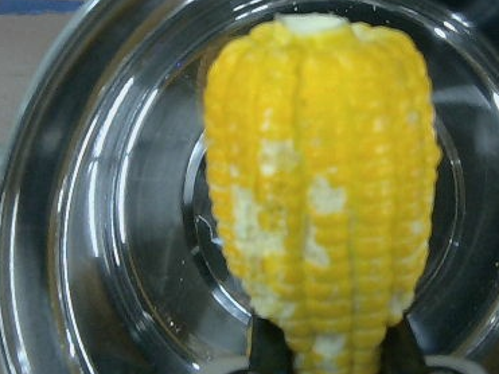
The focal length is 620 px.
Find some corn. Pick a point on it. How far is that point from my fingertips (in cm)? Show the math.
Where the fingertips would meet: pixel (324, 332), depth ≈ 16.0 cm
Corn: pixel (324, 154), depth ≈ 12.1 cm
Ahead = object depth − fingertip depth = 12.1 − 16.0 = -3.9 cm
Right of the fingertips ≈ -0.3 cm
Down from the fingertips ≈ -4.9 cm
Distance = √(ahead² + right² + down²) = √((-3.9)² + (-0.3)² + (-4.9)²) = 6.3 cm
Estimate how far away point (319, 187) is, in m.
0.12
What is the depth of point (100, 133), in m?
0.23
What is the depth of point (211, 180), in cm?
13.5
